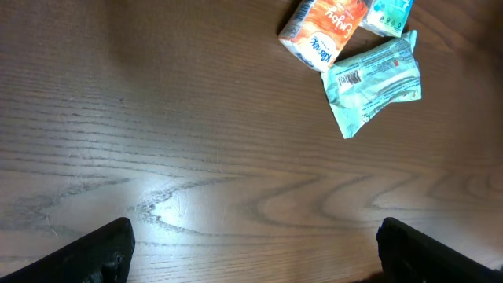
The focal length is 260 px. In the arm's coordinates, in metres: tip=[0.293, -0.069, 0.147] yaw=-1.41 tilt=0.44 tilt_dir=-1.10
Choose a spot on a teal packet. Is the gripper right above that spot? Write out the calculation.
Teal packet: at (372, 79)
Going straight down, the gripper lands at: (181, 127)
Offset right in the image ≈ 0.189 m
Offset up in the image ≈ 0.040 m
Image right, in the arm's axes = (cos(yaw), sin(yaw)) = (cos(-1.41), sin(-1.41)) = (0.160, -0.987)
Image up, in the arm's axes = (-sin(yaw), cos(yaw)) = (0.987, 0.160)
Move = offset right · image right + offset up · image up = 0.189 · (0.160, -0.987) + 0.040 · (0.987, 0.160) = (0.070, -0.180) m
Target = tip + move = (0.293, -0.069) + (0.070, -0.180) = (0.363, -0.249) m
Distance to move = √(0.070² + (-0.180)²) = 0.193 m
Lined up (within 0.02 m)? 0.193 ≥ 0.02, so no
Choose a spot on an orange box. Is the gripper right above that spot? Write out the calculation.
Orange box: at (320, 27)
Going straight down, the gripper lands at: (181, 127)
Offset right in the image ≈ 0.117 m
Offset up in the image ≈ 0.085 m
Image right, in the arm's axes = (cos(yaw), sin(yaw)) = (cos(-1.41), sin(-1.41)) = (0.160, -0.987)
Image up, in the arm's axes = (-sin(yaw), cos(yaw)) = (0.987, 0.160)
Move = offset right · image right + offset up · image up = 0.117 · (0.160, -0.987) + 0.085 · (0.987, 0.160) = (0.103, -0.102) m
Target = tip + move = (0.293, -0.069) + (0.103, -0.102) = (0.396, -0.171) m
Distance to move = √(0.103² + (-0.102)²) = 0.145 m
Lined up (within 0.02 m)? 0.145 ≥ 0.02, so no
